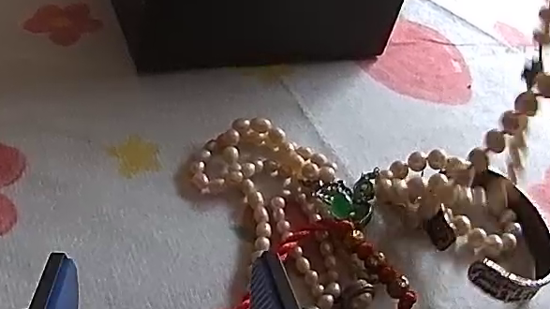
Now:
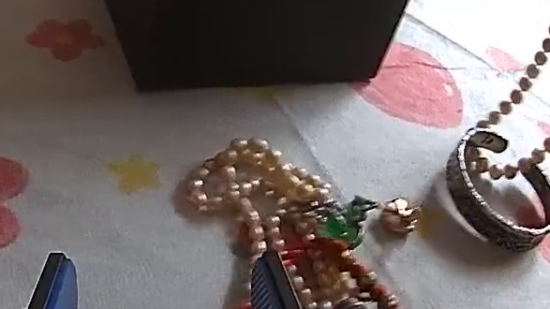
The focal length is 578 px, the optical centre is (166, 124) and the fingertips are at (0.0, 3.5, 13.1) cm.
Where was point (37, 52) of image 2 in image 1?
[35, 38]
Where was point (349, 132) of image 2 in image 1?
[356, 110]
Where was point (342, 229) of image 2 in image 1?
[349, 209]
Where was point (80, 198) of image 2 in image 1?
[78, 184]
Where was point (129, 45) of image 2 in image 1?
[129, 27]
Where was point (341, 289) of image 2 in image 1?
[349, 271]
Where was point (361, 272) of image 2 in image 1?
[370, 253]
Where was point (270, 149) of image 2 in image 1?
[274, 128]
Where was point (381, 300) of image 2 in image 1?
[391, 281]
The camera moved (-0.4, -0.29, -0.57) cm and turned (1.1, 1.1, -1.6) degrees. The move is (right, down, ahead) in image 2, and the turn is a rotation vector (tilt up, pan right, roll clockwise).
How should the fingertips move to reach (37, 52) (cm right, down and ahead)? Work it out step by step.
Match in image 1: (35, 38)
Lens distortion: too large to triangulate
Depth by eye ≈ 25.6 cm
Right of the camera = (x − centre x) × depth ÷ focal length = (37 − 166) × 25.6 ÷ 578 = -5.7 cm
Down from the camera = (y − centre y) × depth ÷ focal length = (52 − 124) × 25.6 ÷ 578 = -3.2 cm
From the fingertips = (right, down, depth) − fingertips = (-5.7, -3.2, 25.6) − (0.0, 3.5, 13.1) = (-5.7, -6.7, 12.5) cm
Is that point where the fingertips would close? no
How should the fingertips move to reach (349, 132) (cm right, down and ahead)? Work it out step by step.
Match in image 1: (356, 110)
Lens distortion: small
Corrected for the turn = (356, 110) rotated by (-1.1, -1.1, 1.6) degrees = (344, 126)
Parallax in y = 126 − 132 = -6 px, too small to triangulate
Depth by eye ≈ 24.8 cm
Right of the camera ≈ 8.2 cm
Down from the camera ≈ 0.3 cm
From the fingertips = (right, down, depth) − fingertips = (8.2, 0.3, 24.8) − (0.0, 3.5, 13.1) = (8.2, -3.2, 11.7) cm
Is that point where the fingertips would close? no
